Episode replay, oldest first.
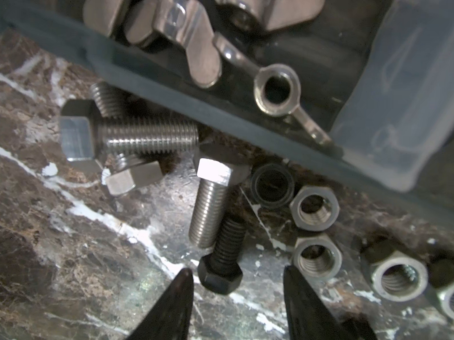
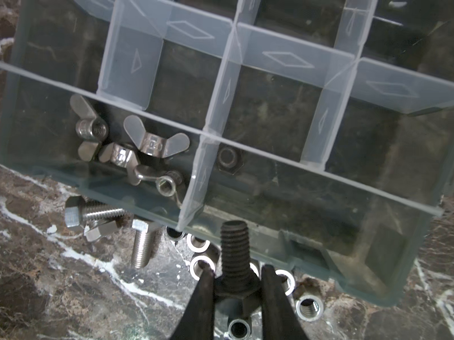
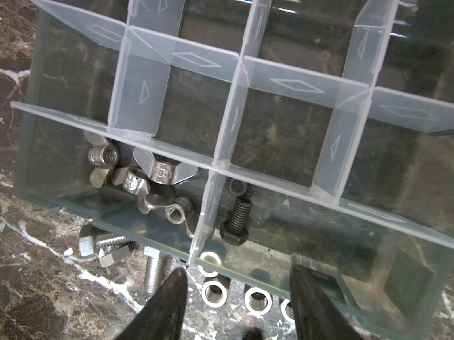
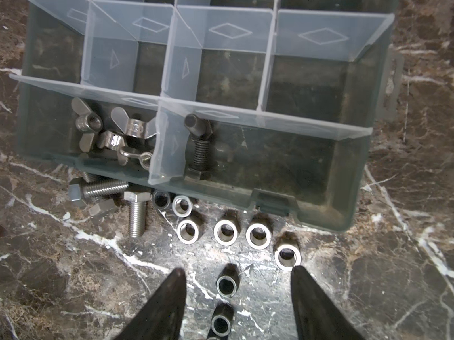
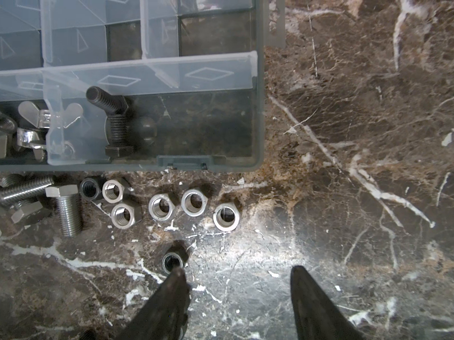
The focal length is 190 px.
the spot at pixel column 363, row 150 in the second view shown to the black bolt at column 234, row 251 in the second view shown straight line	14.3 cm
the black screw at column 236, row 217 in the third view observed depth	15.4 cm
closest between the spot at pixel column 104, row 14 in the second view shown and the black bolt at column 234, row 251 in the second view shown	the black bolt at column 234, row 251 in the second view shown
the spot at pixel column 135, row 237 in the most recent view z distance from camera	19.9 cm
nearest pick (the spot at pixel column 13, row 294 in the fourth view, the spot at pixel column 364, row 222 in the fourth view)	the spot at pixel column 364, row 222 in the fourth view
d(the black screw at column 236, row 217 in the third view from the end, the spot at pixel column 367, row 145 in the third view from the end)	11.8 cm
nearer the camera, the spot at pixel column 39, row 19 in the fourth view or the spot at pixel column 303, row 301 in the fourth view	the spot at pixel column 303, row 301 in the fourth view
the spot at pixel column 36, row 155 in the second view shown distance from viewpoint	17.2 cm
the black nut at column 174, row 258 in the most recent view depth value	19.0 cm
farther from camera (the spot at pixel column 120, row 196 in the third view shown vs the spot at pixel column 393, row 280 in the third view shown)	the spot at pixel column 120, row 196 in the third view shown
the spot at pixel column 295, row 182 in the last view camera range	16.8 cm
